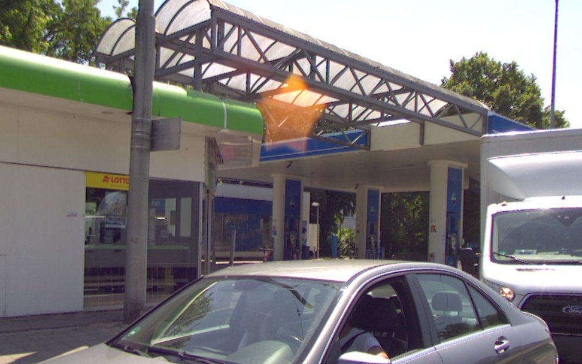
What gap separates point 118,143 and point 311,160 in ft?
54.9

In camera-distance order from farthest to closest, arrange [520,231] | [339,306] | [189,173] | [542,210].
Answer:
[189,173]
[520,231]
[542,210]
[339,306]

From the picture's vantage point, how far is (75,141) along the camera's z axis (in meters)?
9.92

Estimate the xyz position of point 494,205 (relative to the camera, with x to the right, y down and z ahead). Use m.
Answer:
(2.67, 0.33, 8.45)

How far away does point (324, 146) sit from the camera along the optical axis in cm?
2480

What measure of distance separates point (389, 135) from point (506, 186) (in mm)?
13674

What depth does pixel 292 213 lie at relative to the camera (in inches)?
1302

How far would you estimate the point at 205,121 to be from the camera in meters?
10.6

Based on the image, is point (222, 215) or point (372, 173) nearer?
point (372, 173)

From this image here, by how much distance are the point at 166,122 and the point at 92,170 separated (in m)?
1.74

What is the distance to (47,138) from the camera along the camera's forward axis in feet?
31.3

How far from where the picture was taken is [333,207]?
51.1 m

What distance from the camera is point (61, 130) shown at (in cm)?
971

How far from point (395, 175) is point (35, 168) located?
25676mm

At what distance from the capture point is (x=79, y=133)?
32.7 ft

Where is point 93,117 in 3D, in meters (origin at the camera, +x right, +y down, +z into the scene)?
(-3.47, -1.10, 10.22)

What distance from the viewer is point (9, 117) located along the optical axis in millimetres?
9054

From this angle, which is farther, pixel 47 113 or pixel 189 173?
pixel 189 173

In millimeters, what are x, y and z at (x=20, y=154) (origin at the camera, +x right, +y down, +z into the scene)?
(-4345, -455, 9147)

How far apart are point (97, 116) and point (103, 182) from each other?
1113 millimetres

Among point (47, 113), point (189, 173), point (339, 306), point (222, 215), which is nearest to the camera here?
point (339, 306)

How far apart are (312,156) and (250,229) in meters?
13.3
